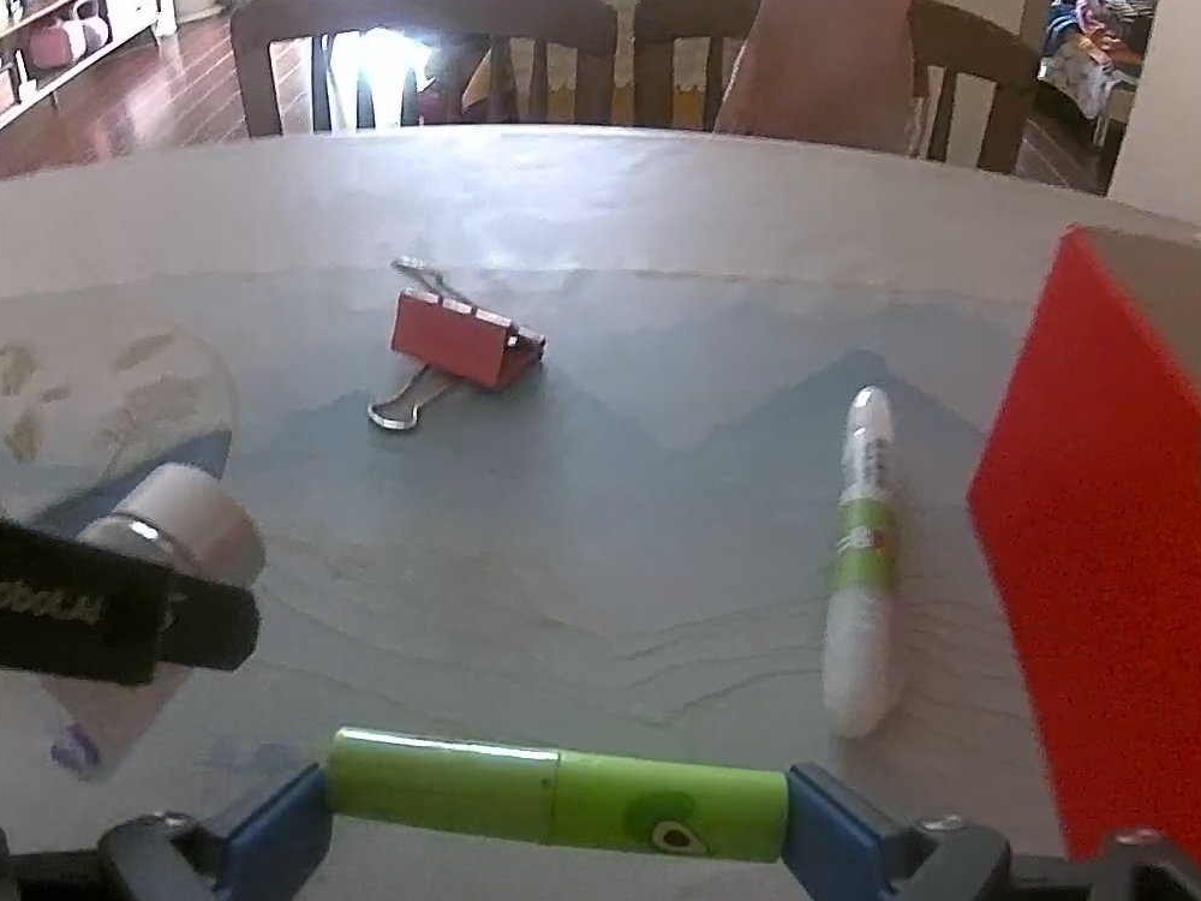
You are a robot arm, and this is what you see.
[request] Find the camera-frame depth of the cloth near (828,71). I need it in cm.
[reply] Approximately 78.9 cm.
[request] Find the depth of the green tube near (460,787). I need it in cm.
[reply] Approximately 12.5 cm.
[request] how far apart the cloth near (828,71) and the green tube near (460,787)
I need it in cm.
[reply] That's roughly 90.5 cm.
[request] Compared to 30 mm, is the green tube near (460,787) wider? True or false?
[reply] false
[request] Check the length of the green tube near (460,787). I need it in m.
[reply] I'd say 0.067 m.
